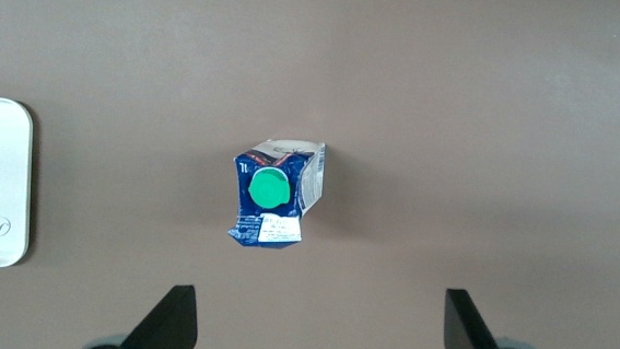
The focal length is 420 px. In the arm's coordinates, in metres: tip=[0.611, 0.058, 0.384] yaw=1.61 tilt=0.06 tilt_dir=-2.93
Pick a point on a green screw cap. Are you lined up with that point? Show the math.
Green screw cap: pixel (270, 192)
Where the gripper would land: (345, 175)
Offset right in the picture ≈ -0.057 m
Offset up in the picture ≈ 0.013 m (as if seen from straight overhead; perspective puts the point's pixel below the landing spot)
Picture right, in the arm's axes = (cos(yaw), sin(yaw)) = (cos(1.61), sin(1.61)) = (-0.039, 0.999)
Picture up, in the arm's axes = (-sin(yaw), cos(yaw)) = (-0.999, -0.039)
Move = offset right * picture right + offset up * picture up = -0.057 * (-0.039, 0.999) + 0.013 * (-0.999, -0.039) = (-0.011, -0.057) m
Goal = tip + move = (0.611, 0.058) + (-0.011, -0.057) = (0.600, 0.001) m
Length of the move = sqrt((-0.011)^2 + (-0.057)^2) = 0.058 m
Lined up (within 0.02 m)? 0.058 >= 0.02, so no
